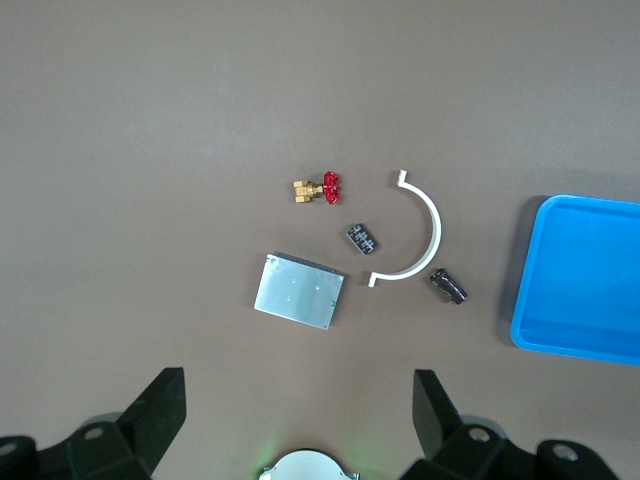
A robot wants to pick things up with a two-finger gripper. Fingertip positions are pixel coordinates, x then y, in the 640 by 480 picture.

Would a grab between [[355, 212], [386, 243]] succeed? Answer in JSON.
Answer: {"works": false, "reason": "slips"}

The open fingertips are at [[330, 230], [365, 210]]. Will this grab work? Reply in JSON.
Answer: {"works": false, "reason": "misses"}

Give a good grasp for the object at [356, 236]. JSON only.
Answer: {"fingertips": [[350, 247], [373, 229]]}

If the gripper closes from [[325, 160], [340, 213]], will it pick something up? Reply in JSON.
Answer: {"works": true}

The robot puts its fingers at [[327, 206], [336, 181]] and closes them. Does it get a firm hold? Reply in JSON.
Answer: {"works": false, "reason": "finger_hits_object"}

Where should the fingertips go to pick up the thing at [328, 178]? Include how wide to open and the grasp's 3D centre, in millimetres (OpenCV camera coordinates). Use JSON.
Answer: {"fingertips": [[318, 187], [344, 187]], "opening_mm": 41, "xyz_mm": [14, -92, 634]}

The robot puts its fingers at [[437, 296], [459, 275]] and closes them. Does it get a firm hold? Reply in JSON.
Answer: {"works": true}

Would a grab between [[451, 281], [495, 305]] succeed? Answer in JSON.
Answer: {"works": false, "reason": "finger_hits_object"}

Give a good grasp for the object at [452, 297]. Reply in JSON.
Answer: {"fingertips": [[437, 293], [457, 275]]}

